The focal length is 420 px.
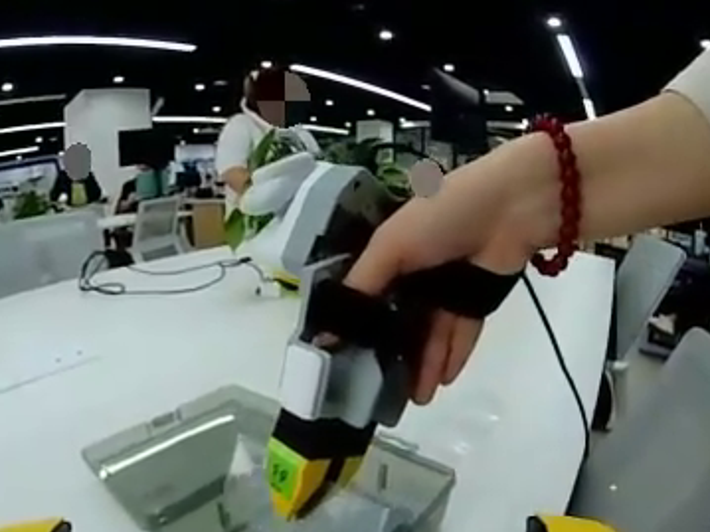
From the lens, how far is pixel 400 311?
195mm

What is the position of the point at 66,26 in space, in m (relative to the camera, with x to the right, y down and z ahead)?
(-2.763, -2.683, 3.029)

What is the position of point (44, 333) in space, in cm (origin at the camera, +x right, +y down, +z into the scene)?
(-53.4, 9.6, 57.0)

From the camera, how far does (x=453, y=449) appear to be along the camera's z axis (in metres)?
0.338

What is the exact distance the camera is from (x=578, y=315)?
76.2cm

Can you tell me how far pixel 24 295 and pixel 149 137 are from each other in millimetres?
3238

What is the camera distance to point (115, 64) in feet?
14.687

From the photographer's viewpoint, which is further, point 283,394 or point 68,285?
point 68,285

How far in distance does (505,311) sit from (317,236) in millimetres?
642

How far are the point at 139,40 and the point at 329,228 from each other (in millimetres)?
4870

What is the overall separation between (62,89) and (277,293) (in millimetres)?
5665

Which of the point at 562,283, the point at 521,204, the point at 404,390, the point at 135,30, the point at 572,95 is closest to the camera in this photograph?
the point at 521,204

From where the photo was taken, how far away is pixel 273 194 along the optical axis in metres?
0.220

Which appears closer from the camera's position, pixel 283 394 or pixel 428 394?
pixel 283 394

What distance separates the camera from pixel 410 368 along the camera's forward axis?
0.205m

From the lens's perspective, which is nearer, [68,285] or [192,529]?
[192,529]

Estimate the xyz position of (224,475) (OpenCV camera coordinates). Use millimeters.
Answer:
(-81, 132, 231)

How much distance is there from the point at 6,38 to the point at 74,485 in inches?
180.28

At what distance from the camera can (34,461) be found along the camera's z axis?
26.1cm

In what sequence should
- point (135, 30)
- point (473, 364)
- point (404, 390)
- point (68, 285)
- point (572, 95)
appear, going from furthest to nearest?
point (572, 95) > point (135, 30) > point (68, 285) > point (473, 364) > point (404, 390)

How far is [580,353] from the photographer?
57.2 cm

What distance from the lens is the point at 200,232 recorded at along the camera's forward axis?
436.1 cm

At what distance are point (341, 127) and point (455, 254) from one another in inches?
241.69
